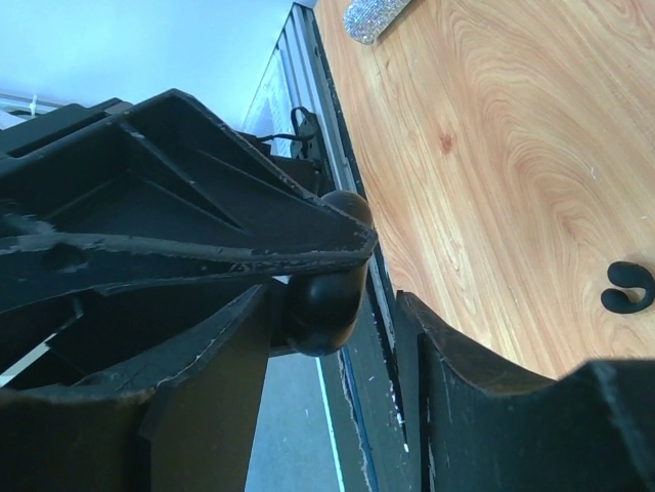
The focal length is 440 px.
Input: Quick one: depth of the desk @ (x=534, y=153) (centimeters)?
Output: about 27.1 cm
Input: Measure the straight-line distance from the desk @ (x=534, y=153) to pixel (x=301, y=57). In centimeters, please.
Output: about 43.4 cm
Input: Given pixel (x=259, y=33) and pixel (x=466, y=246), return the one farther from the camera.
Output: pixel (x=259, y=33)
